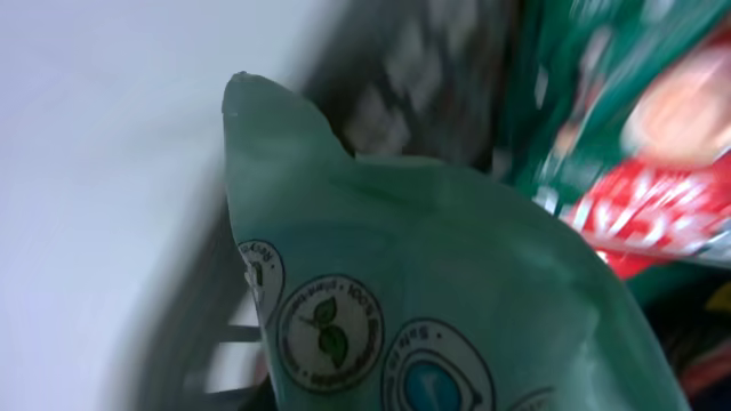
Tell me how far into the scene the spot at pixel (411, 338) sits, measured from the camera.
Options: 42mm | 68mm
68mm
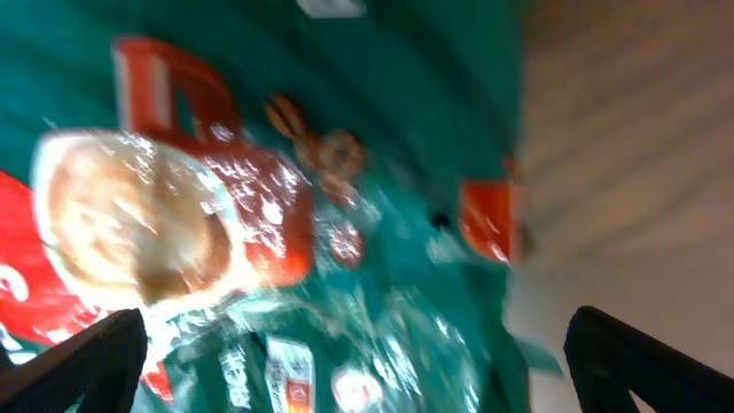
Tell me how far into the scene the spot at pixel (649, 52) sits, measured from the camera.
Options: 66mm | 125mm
125mm
